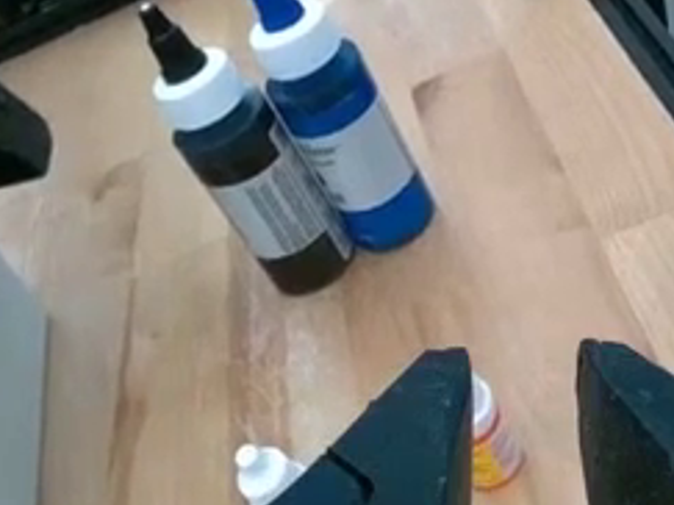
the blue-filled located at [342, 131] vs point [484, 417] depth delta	0.073 m
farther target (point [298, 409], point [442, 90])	point [442, 90]
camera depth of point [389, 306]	0.322 m
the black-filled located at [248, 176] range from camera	0.305 m
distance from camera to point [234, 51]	0.519 m
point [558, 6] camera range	0.408 m
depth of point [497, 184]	0.341 m
